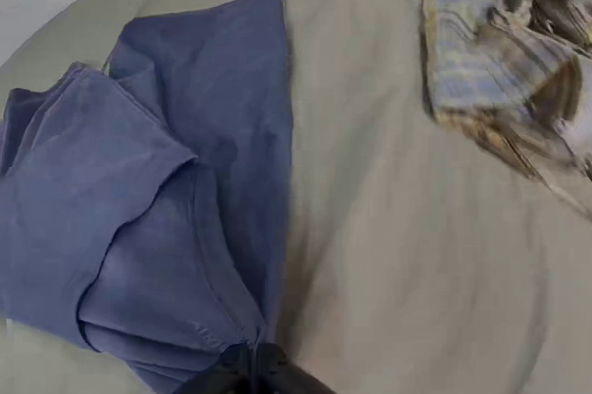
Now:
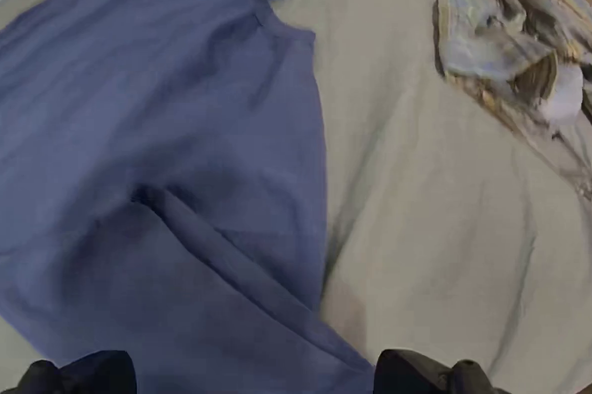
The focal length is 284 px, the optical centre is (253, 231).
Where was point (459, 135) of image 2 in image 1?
[450, 202]
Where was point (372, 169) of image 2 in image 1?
[322, 273]
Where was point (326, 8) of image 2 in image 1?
[290, 47]
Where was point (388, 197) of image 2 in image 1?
[341, 306]
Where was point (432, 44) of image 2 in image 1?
[419, 68]
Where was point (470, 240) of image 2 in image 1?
[452, 341]
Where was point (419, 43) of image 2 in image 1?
[403, 73]
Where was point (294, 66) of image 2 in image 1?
[243, 140]
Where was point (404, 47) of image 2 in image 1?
[382, 83]
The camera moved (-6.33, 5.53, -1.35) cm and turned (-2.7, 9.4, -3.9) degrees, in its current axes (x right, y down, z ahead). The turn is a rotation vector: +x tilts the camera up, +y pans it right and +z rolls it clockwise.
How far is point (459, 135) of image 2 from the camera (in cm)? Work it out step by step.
In image 1: (450, 202)
Lens distortion: too large to triangulate
Depth ≈ 17.0 cm
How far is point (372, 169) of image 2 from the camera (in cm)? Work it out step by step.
In image 1: (322, 273)
Lens distortion: too large to triangulate
Depth ≈ 16.5 cm
